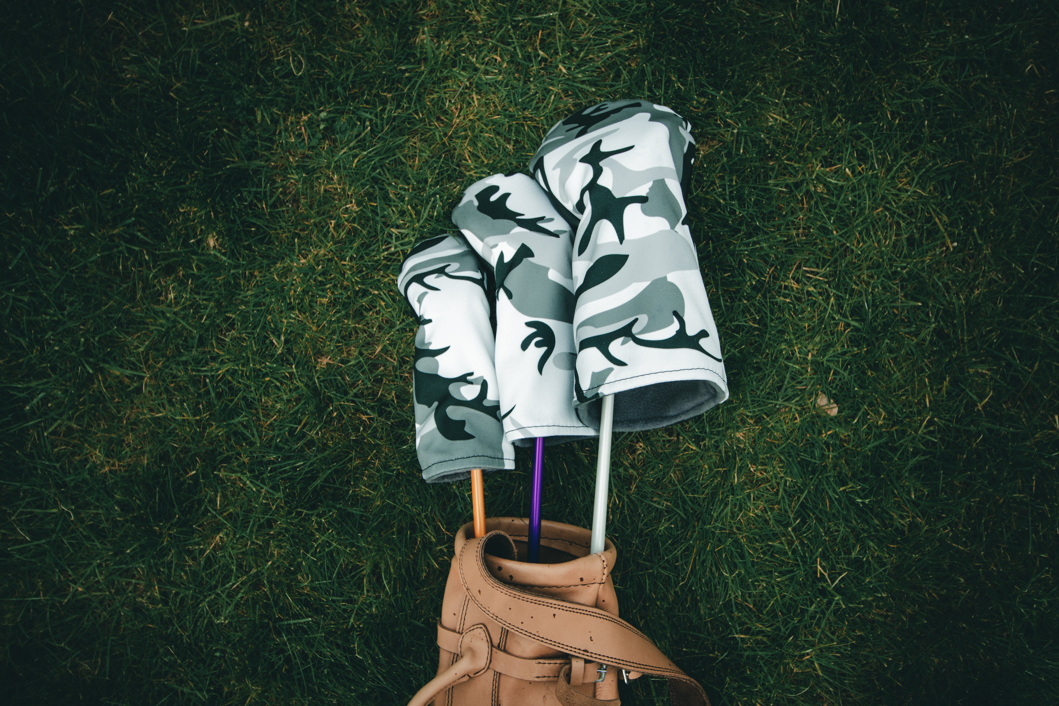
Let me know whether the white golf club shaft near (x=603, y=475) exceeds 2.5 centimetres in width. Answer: Nope
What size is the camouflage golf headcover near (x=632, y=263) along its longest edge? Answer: 29.7 centimetres
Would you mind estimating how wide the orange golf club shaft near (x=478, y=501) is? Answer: 1.4 centimetres
